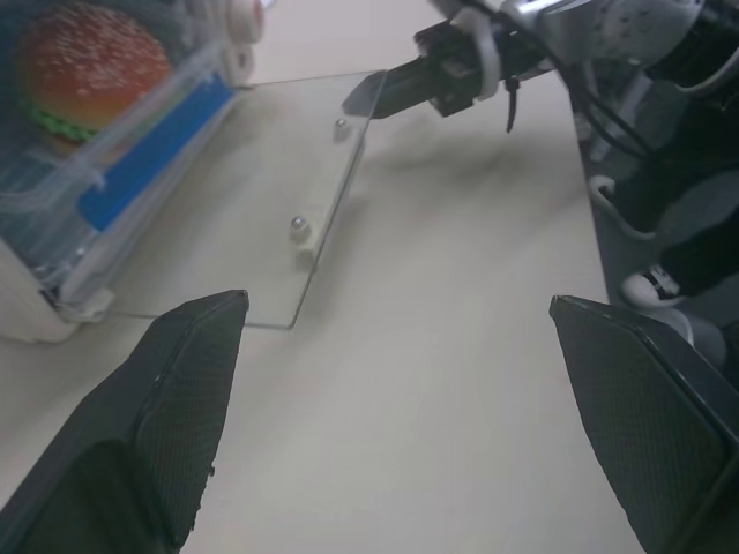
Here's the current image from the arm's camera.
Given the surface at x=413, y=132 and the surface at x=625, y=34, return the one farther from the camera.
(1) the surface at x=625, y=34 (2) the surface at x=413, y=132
2

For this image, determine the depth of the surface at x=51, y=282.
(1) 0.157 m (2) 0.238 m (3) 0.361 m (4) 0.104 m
2

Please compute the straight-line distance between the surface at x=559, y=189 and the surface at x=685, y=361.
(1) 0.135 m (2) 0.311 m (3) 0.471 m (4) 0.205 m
2

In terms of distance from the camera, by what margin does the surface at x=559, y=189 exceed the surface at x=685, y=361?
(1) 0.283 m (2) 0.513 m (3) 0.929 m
1

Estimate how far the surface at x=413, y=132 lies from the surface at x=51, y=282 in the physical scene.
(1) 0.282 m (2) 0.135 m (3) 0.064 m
1

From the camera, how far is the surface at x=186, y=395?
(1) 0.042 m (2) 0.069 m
2

